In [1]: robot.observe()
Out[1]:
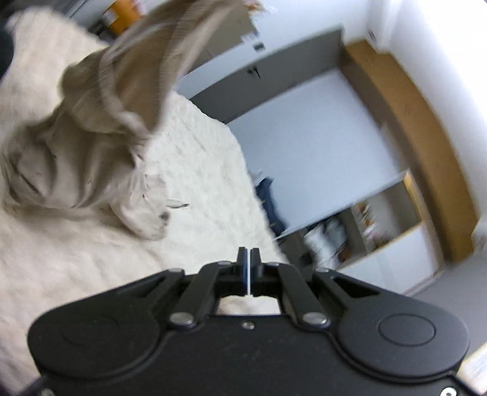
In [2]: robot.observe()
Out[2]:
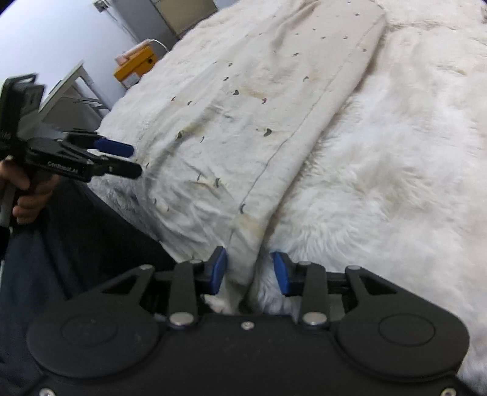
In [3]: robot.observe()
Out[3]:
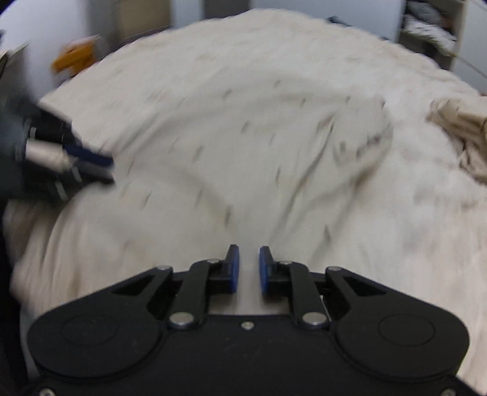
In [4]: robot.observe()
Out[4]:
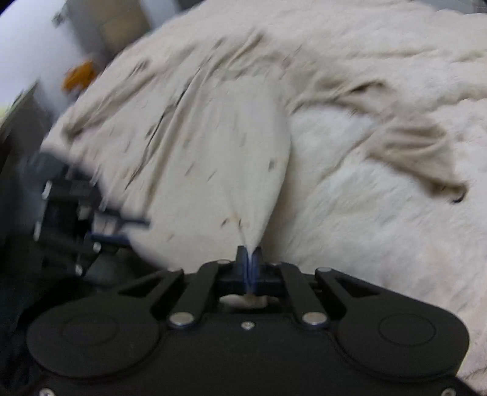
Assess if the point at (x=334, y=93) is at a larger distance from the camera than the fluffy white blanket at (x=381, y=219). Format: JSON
{"value": true}

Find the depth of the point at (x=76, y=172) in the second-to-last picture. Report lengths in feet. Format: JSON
{"value_ft": 0.6}

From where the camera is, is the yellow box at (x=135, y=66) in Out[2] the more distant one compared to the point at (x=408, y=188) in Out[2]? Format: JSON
{"value": true}

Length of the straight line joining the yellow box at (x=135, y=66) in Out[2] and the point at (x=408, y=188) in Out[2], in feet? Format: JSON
{"value_ft": 4.4}

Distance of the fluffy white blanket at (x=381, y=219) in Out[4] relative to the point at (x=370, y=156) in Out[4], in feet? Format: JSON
{"value_ft": 0.3}

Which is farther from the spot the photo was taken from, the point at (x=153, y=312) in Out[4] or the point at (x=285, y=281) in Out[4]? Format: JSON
{"value": "point at (x=285, y=281) in Out[4]"}

